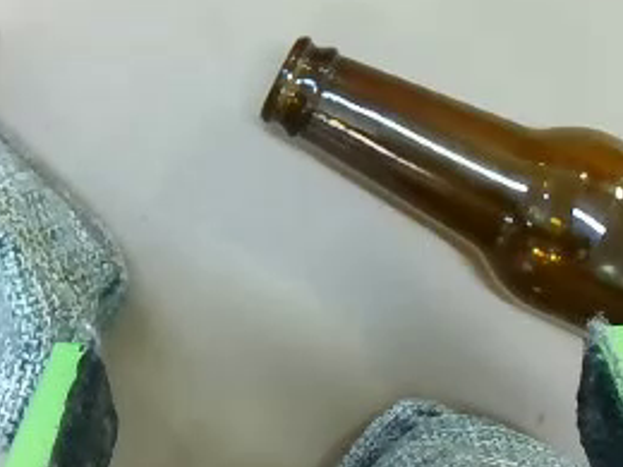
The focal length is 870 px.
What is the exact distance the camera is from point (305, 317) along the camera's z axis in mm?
257

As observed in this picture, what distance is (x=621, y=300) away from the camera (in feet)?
0.750

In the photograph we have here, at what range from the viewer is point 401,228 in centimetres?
26.0

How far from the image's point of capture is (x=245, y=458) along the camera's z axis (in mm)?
254

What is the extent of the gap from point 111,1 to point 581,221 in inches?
5.91

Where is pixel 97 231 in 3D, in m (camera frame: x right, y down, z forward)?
(-0.062, 0.000, 0.247)

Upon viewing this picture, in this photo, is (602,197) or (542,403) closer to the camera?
(602,197)

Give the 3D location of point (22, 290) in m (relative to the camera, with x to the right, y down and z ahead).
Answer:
(-0.052, 0.011, 0.151)

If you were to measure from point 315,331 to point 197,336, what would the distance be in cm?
3.5

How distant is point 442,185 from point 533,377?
0.260 ft

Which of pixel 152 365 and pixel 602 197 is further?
pixel 152 365

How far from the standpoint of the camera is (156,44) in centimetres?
25.1

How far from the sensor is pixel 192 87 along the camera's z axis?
25.2cm

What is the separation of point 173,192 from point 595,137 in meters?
0.122

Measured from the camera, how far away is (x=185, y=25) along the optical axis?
252 millimetres

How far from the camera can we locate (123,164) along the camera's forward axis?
25.0 centimetres

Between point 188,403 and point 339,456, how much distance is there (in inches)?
1.89

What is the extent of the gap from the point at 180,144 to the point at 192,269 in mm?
37

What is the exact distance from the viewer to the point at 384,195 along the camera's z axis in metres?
0.258

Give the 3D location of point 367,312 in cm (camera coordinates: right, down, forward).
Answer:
(1.7, 2.4, 25.9)
